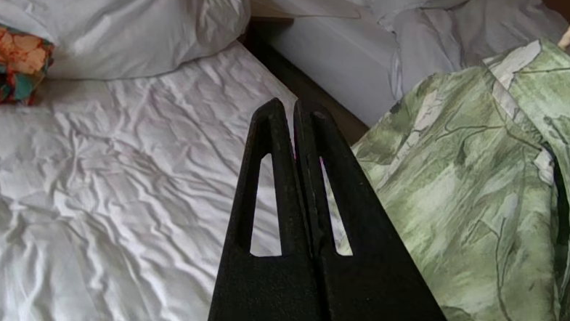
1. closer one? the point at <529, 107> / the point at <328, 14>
The point at <529, 107>.
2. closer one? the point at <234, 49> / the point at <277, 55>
The point at <234, 49>.
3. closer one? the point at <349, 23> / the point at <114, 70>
The point at <114, 70>.
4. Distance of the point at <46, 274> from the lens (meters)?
Approx. 0.55 meters.
